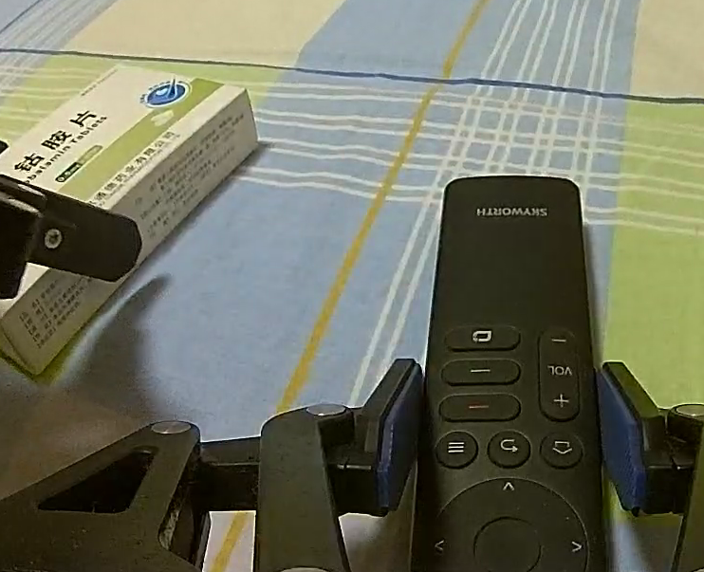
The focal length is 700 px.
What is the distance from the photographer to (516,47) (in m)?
0.284

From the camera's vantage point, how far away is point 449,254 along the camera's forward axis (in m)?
0.169

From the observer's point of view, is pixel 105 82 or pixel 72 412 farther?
pixel 105 82

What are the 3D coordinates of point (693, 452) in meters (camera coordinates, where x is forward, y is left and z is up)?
(0.087, -0.045, -0.024)

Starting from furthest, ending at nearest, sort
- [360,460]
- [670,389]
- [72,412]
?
1. [72,412]
2. [670,389]
3. [360,460]

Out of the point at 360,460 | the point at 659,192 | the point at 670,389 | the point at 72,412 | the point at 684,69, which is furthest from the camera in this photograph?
the point at 684,69

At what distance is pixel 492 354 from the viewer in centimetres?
14.5

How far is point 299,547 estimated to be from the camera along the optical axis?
6.7 centimetres

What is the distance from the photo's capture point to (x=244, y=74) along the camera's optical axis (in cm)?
29.7

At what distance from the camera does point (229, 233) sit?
227 mm

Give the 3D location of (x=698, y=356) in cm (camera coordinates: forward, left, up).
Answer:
(16.7, -8.8, -2.0)

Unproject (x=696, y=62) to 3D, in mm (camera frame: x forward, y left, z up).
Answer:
(261, -142, 93)

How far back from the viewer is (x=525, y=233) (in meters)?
0.168

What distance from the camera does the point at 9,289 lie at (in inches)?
5.52

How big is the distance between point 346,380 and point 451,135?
0.108 m

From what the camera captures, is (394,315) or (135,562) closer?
(135,562)

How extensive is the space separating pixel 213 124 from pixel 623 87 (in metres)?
0.155

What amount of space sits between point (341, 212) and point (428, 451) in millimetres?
109

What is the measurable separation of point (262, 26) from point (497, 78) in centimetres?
12.5

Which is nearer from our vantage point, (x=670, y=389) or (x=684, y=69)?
(x=670, y=389)

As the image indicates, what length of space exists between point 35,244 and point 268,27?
20.5 cm

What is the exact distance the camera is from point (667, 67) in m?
0.261

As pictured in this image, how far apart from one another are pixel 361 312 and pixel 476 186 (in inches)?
1.86
